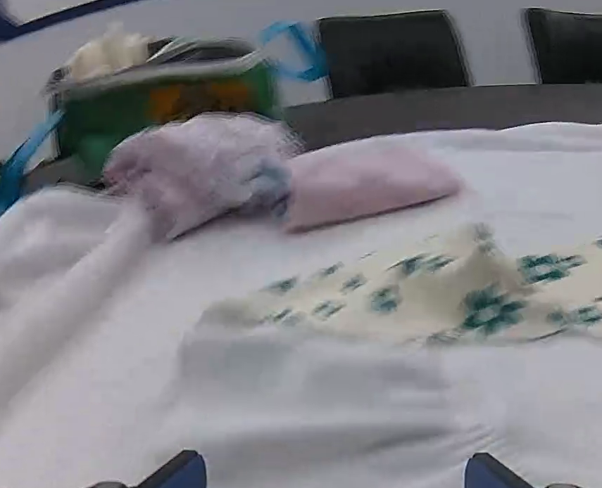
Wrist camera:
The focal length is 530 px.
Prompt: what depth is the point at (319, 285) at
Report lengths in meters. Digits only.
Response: 0.30

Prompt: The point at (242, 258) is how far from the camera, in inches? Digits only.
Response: 14

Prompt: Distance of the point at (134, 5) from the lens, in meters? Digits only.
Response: 2.26

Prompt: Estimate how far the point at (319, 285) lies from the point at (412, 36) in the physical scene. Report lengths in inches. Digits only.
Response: 56

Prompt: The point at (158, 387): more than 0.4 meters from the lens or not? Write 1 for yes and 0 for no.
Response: 0

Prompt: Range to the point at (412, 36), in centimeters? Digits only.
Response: 151

